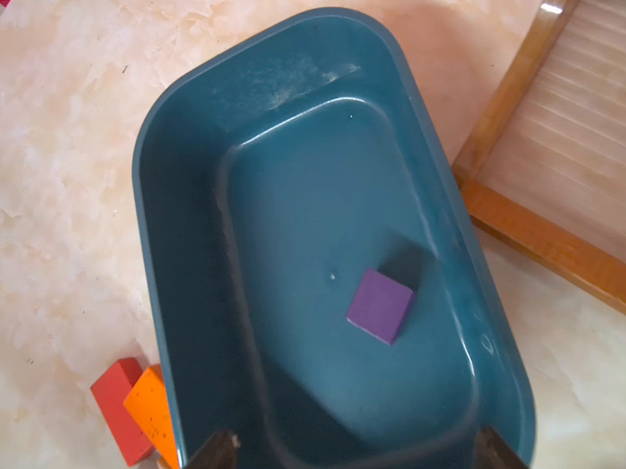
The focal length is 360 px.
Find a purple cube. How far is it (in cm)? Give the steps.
Pixel: (381, 300)
Edges: (367, 332), (393, 280)
Size in pixels = sqrt((393 - 367)^2 + (332 - 280)^2) = 58 px
True size ≈ 3.0 cm
Distance from the camera = focal length * true size / size in pixels = 360 * 3.0 / 58 = 18.6 cm
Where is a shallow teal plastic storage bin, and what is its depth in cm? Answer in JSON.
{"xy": [295, 187], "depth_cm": 25.1}
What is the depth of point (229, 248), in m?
0.253
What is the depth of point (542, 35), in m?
0.189
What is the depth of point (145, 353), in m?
0.262
